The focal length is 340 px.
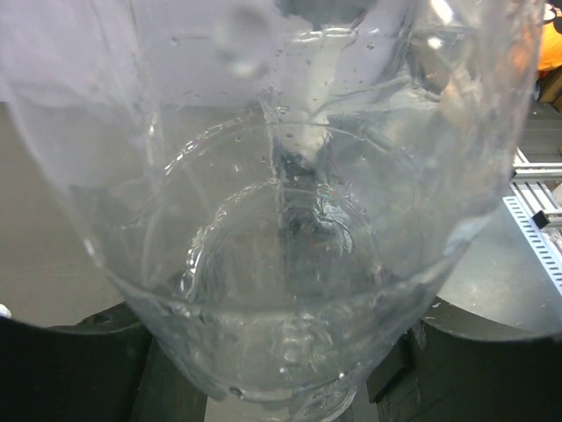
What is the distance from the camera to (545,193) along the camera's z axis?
0.706m

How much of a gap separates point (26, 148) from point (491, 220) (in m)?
0.892

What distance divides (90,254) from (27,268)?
0.086 metres

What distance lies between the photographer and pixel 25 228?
0.537m

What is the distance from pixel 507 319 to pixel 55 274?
690 mm

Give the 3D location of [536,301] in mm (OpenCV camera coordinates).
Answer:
(410, 148, 555)

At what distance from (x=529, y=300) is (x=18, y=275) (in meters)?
0.794

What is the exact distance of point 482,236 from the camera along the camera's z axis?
63.3 centimetres

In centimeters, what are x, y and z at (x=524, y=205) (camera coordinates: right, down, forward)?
(48.4, -1.3, 68.7)

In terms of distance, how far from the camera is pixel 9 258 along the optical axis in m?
0.505

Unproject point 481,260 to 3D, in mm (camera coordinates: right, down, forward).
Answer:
(346, 86, 600)

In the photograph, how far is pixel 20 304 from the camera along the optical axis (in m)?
0.468

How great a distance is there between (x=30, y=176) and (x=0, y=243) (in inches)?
5.45

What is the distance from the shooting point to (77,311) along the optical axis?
0.473 meters

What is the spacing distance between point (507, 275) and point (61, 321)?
696mm

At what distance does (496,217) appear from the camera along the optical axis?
662 millimetres

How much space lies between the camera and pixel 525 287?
0.571 meters

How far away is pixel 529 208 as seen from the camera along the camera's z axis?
681 mm
